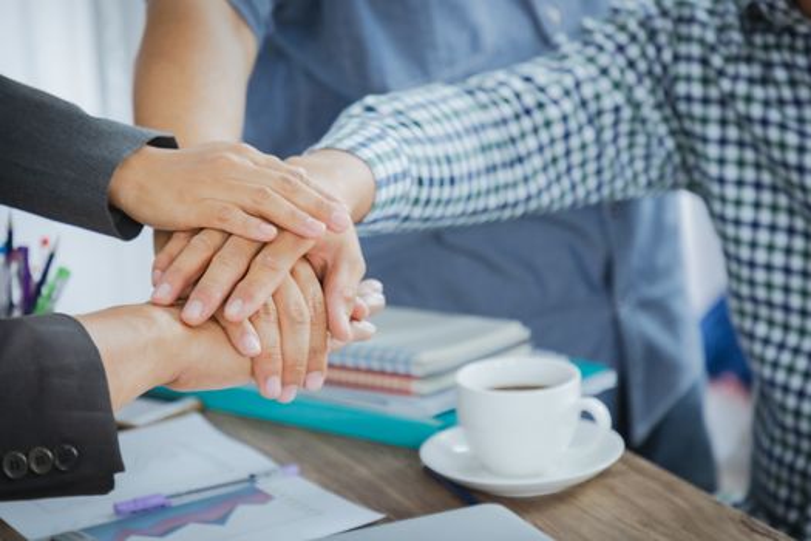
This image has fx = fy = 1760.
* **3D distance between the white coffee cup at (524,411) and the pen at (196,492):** 0.24 meters.
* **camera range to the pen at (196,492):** 1.26 meters.
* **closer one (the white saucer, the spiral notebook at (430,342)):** The white saucer.
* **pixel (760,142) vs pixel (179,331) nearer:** Pixel (179,331).
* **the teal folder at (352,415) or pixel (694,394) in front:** The teal folder at (352,415).
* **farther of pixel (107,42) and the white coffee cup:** Pixel (107,42).
